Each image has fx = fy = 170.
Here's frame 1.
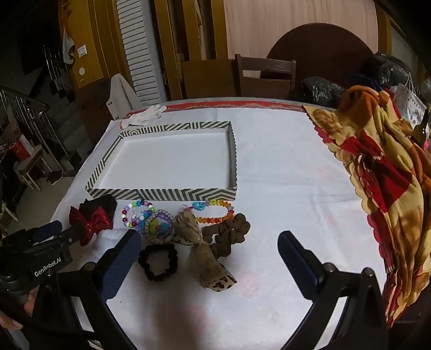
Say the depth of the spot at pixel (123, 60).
The spot at pixel (123, 60) appears at a camera distance of 79.3 cm.
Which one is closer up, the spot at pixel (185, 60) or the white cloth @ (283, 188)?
Comparing the spot at pixel (185, 60) with the white cloth @ (283, 188), the nearer to the camera is the white cloth @ (283, 188).
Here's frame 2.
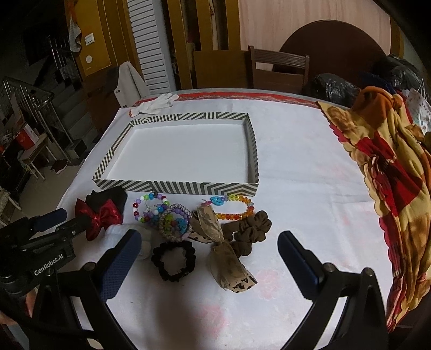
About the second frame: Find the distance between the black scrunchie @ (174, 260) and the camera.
The picture puts the black scrunchie @ (174, 260) at a depth of 21.6 cm.
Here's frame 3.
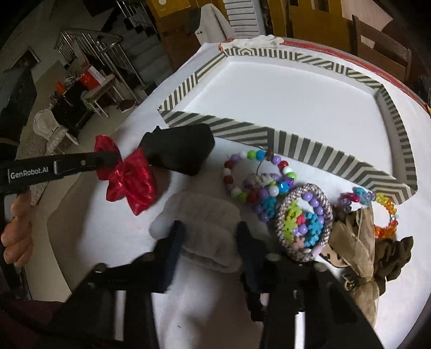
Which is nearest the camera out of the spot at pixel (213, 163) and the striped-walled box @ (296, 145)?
For the spot at pixel (213, 163) versus the striped-walled box @ (296, 145), closer to the camera is the striped-walled box @ (296, 145).
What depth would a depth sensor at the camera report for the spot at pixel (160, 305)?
The distance between the lens and the spot at pixel (160, 305) is 12.1 cm.
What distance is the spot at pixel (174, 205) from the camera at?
The z-distance from the camera to the spot at pixel (174, 205) is 12.8 cm.
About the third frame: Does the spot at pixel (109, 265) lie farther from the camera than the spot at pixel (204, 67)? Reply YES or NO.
NO.
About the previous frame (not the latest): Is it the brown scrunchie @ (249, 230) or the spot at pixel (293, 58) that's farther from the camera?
From the camera's viewpoint, the farther of the brown scrunchie @ (249, 230) and the spot at pixel (293, 58) is the spot at pixel (293, 58).
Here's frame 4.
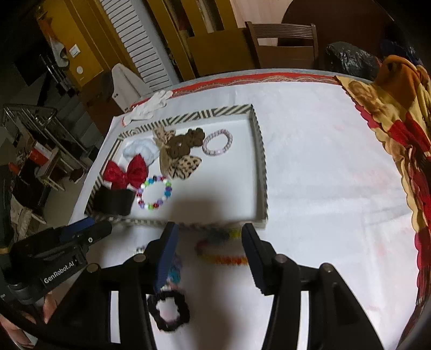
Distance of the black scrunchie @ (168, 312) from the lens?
The depth of the black scrunchie @ (168, 312) is 16.5 cm.
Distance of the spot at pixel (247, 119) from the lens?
The spot at pixel (247, 119) lies at roughly 30.5 cm from the camera.
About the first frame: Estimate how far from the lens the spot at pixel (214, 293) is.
The picture puts the spot at pixel (214, 293) at a depth of 19.1 cm.
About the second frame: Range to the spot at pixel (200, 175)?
Along the camera's viewing axis, the spot at pixel (200, 175) is 31.0 cm out.
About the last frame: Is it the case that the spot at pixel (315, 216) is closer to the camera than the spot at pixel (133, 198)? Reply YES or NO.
YES.
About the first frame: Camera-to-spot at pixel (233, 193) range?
Looking through the camera, the spot at pixel (233, 193) is about 27.1 cm away.
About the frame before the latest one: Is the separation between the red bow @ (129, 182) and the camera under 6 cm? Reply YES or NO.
NO.
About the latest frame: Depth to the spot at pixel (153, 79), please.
The camera's distance to the spot at pixel (153, 79) comes out to 92.2 cm.
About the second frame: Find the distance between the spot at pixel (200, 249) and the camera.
Measured from the camera, the spot at pixel (200, 249) is 22.6 cm away.
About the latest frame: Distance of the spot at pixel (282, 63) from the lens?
The distance between the lens and the spot at pixel (282, 63) is 62.7 cm.
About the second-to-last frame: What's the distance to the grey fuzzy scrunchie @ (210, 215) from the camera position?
In camera coordinates, the grey fuzzy scrunchie @ (210, 215) has a depth of 11.6 cm.
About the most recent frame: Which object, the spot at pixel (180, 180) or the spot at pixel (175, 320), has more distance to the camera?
Of the pair the spot at pixel (180, 180) and the spot at pixel (175, 320), the one farther out is the spot at pixel (180, 180).
